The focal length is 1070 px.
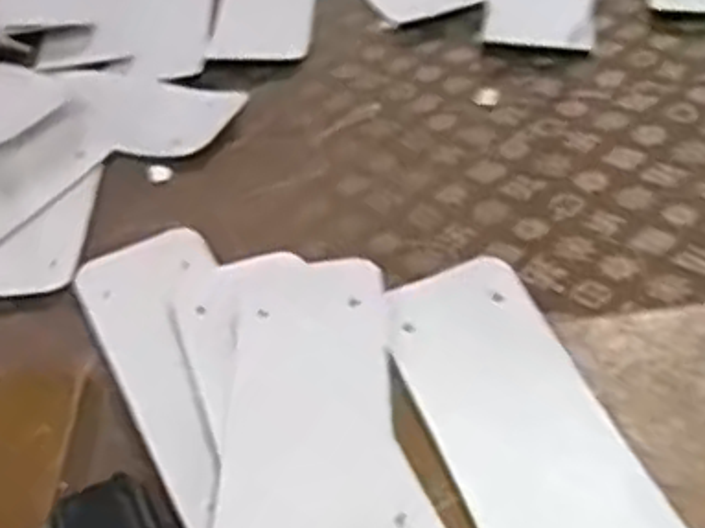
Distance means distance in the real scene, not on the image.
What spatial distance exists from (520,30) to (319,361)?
430 mm

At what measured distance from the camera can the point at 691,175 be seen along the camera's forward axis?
28.43 inches

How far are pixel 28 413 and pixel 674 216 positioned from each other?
0.42 metres

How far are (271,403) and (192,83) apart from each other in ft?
1.31

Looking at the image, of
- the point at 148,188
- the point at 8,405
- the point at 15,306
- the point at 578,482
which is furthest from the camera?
the point at 148,188

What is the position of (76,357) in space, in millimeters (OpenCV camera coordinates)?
(-165, 56, 632)

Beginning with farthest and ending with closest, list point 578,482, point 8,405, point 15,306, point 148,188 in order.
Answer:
point 148,188 > point 15,306 > point 8,405 > point 578,482

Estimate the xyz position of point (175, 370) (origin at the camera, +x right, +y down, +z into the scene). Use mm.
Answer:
(-101, 61, 602)

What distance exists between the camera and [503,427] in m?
0.55

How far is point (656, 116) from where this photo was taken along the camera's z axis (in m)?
0.78

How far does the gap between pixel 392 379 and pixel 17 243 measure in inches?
11.78

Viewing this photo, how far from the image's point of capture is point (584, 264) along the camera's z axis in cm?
65.9

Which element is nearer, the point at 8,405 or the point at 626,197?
the point at 8,405

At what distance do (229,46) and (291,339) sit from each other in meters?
0.40

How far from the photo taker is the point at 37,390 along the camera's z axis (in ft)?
2.00

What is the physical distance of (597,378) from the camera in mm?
579

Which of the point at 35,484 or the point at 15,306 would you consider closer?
the point at 35,484

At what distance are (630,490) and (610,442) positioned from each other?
3.4cm

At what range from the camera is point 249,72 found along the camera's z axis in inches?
35.06

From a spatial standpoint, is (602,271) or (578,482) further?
(602,271)

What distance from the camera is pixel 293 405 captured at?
56.0 cm

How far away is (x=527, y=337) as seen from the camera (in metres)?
0.59

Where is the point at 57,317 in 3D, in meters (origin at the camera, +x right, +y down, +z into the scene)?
(-0.186, 0.034, 0.666)
